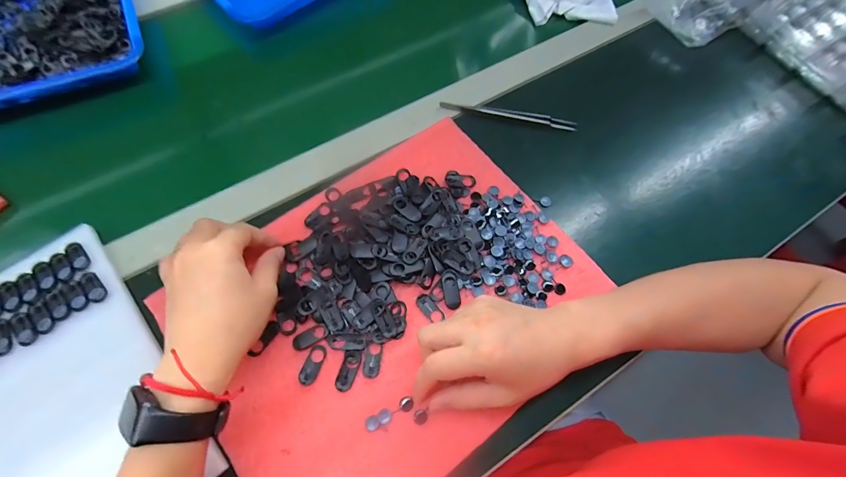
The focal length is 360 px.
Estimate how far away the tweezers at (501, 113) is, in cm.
40.8
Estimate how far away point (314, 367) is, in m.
0.296
